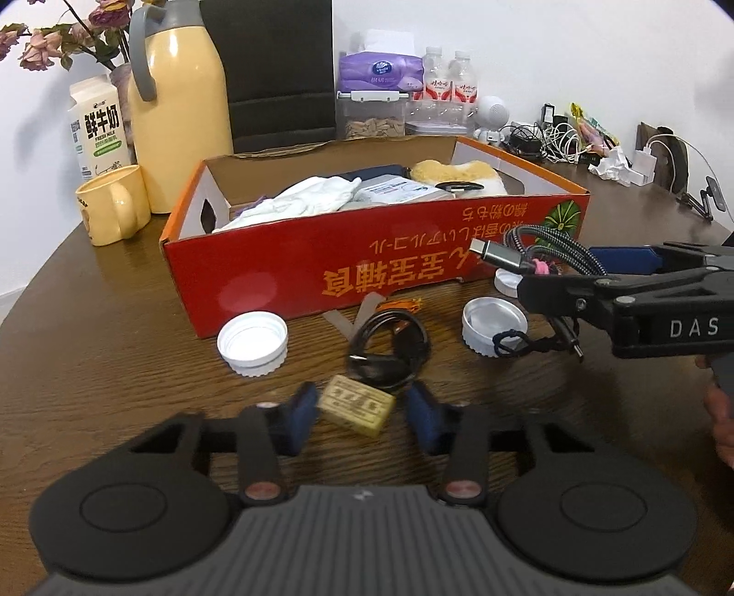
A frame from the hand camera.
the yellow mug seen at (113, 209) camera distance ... 31.0 centimeters
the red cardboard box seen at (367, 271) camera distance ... 21.3 centimeters
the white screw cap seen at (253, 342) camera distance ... 18.2 centimeters
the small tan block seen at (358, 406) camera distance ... 15.4 centimeters
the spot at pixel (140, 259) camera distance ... 29.8 centimeters
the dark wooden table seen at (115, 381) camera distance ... 17.4 centimeters
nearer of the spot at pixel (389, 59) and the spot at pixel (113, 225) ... The spot at pixel (113, 225)
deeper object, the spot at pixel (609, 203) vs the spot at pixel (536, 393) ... The spot at pixel (609, 203)
